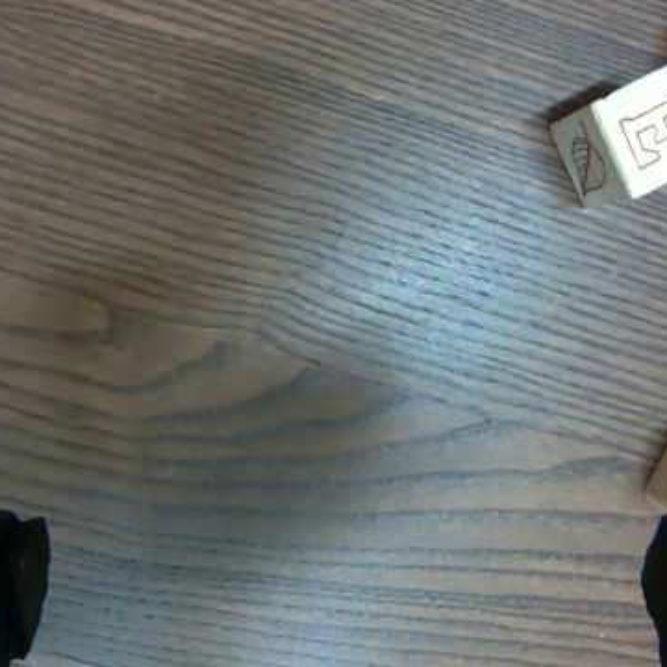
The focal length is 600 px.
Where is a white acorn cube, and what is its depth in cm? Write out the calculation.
Location: (636, 139)
Endpoints: (614, 93), (661, 186)
Span in pixels = sqrt((661 - 614)**2 + (186 - 93)**2) = 104 px
Actual span ~ 3.0 cm
Depth = focal length * actual span / span in pixels = 600 * 3.0 / 104 = 17.3 cm
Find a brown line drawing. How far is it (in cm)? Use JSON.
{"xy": [586, 156], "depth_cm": 18.6}
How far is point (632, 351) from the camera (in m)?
0.209
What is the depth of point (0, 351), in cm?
19.4
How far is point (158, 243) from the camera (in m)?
0.195
